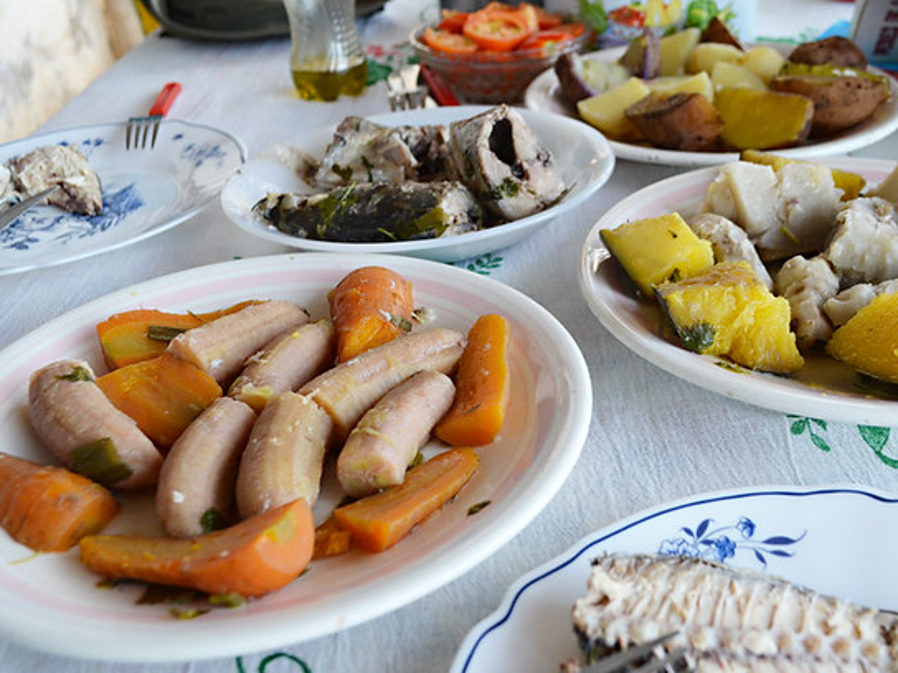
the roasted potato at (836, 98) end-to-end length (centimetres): 8
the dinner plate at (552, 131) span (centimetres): 26
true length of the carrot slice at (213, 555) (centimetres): 9
